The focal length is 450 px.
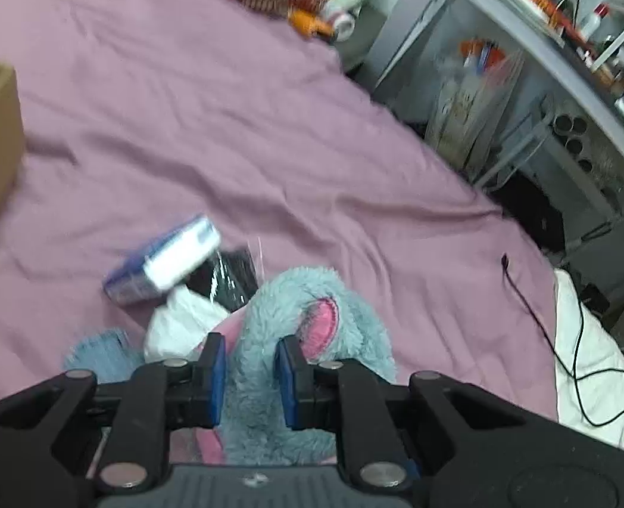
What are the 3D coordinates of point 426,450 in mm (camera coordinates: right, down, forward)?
(24, 40, 82)

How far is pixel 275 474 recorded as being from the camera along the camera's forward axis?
6.2cm

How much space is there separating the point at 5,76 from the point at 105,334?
16.4cm

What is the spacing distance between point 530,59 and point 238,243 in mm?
787

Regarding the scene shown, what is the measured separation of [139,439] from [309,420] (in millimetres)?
44

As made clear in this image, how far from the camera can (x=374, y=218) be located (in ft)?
1.362

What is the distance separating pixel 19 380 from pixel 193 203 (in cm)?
17.8

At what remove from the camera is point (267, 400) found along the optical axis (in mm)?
141

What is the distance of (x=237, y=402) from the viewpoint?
0.141 metres

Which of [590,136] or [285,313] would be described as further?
[590,136]

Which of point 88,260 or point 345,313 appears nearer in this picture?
point 345,313

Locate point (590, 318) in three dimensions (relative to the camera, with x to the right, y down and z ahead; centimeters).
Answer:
(42.9, 10.0, 57.5)

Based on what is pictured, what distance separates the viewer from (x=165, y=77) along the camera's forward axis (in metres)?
0.389

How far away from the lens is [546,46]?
442 millimetres

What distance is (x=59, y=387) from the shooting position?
0.081 m

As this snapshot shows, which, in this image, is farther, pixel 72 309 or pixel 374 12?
pixel 374 12

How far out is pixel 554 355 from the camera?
1.507 feet

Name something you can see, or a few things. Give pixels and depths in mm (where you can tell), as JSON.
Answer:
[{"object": "blue-white packet", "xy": [165, 262], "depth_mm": 215}, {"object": "fluffy blue plush toy", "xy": [314, 312], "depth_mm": 156}, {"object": "purple bedspread", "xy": [171, 92], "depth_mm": 380}, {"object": "black cable", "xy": [534, 313]}]
